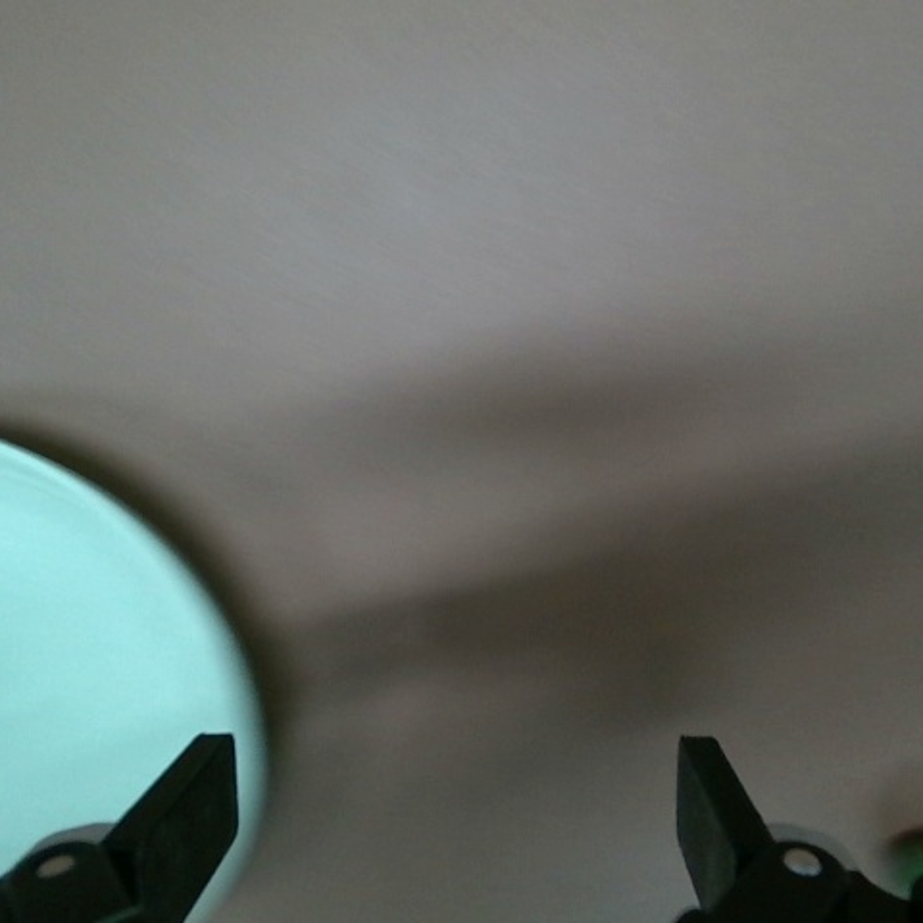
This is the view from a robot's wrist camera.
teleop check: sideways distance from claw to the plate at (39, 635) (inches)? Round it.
left by 6

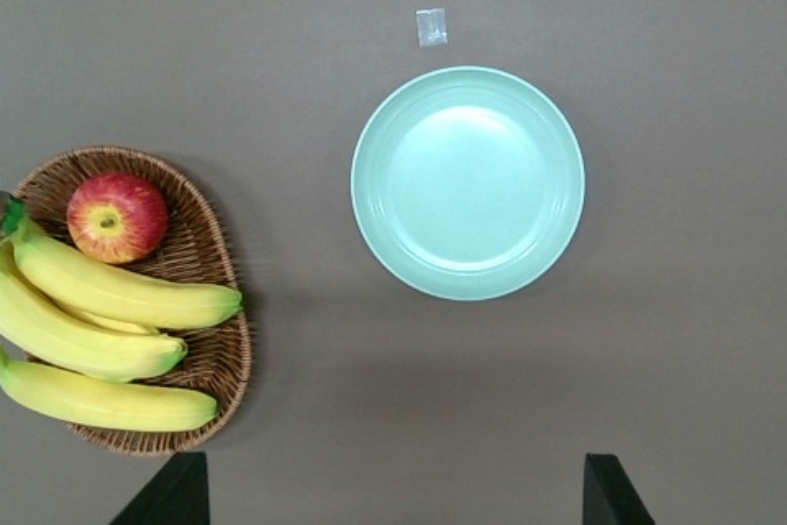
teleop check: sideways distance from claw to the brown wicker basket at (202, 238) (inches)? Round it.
left by 8

